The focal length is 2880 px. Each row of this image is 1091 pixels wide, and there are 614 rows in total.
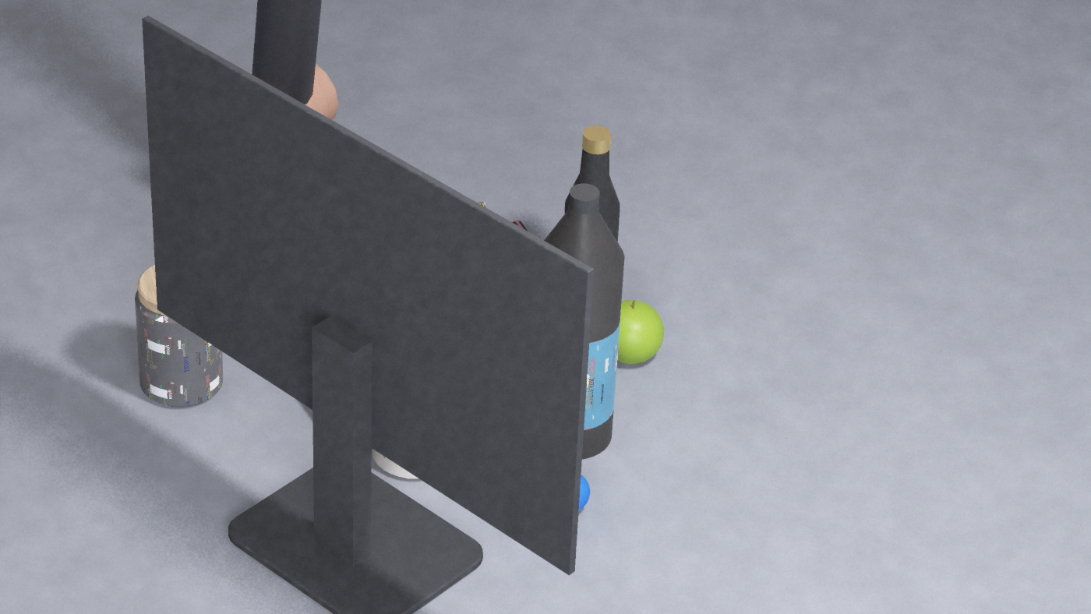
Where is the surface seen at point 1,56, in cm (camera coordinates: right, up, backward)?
(-67.4, 31.0, -356.7)

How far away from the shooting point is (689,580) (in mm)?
2863

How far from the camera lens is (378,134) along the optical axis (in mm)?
3465

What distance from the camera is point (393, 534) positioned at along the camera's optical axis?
113.60 inches

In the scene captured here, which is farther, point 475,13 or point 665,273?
point 475,13

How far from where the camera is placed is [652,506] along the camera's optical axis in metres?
2.95

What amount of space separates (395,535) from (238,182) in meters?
0.40

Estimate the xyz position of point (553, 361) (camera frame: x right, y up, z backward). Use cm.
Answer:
(0.7, -4.8, -252.1)

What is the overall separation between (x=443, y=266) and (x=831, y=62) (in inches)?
46.72

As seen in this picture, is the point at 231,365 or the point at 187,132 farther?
the point at 231,365

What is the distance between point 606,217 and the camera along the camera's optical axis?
310.9cm

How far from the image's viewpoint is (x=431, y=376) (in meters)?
2.66

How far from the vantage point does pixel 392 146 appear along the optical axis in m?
3.44

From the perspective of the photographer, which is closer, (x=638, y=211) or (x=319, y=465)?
(x=319, y=465)

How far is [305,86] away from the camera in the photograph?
10.287ft

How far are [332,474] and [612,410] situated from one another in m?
0.35

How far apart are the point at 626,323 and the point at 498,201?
1.109ft
